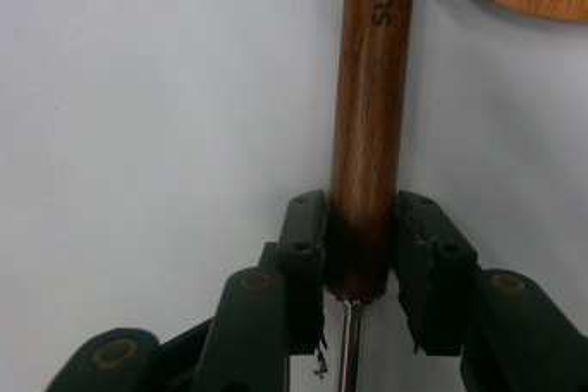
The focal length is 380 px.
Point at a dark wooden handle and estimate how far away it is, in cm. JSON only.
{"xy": [368, 129], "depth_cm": 8.3}
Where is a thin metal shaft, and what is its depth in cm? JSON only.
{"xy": [349, 361], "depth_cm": 9.2}
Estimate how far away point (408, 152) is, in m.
0.11
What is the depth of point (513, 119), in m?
0.11
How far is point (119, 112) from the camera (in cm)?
11.0
